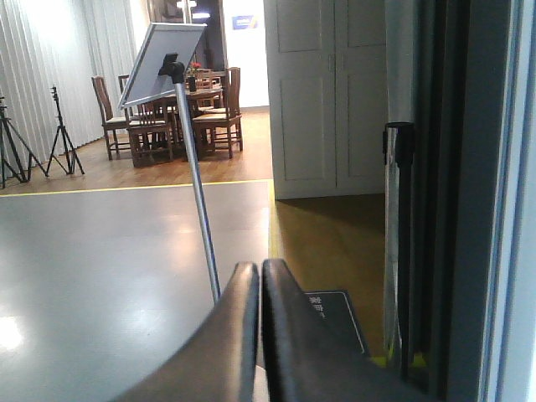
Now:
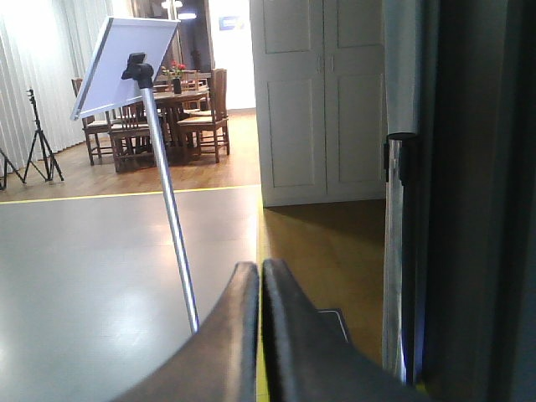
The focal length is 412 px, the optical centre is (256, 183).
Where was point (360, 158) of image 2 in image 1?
[369, 153]
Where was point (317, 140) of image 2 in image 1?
[328, 135]
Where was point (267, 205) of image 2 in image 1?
[279, 198]
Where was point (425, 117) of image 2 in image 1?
[421, 109]
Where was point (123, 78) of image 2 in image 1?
[159, 74]
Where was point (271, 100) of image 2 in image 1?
[284, 97]
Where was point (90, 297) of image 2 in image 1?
[115, 278]
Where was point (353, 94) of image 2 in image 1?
[363, 91]
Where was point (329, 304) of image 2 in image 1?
[336, 286]
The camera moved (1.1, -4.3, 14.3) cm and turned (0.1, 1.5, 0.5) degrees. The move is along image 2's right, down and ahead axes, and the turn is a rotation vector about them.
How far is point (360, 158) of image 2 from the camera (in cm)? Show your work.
In image 1: (369, 153)
Lens distortion: small
Corrected for the turn = (369, 153) rotated by (-0.1, -1.5, -0.5) degrees = (357, 153)
Disparity in y = 153 - 158 = -5 px, too small to triangulate
Estimated depth: about 298.9 cm
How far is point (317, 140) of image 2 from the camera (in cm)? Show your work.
In image 1: (328, 135)
Lens distortion: small
Corrected for the turn = (328, 135) rotated by (-0.1, -1.5, -0.5) degrees = (317, 135)
Disparity in y = 135 - 140 = -5 px, too small to triangulate
Estimated depth: about 293.3 cm
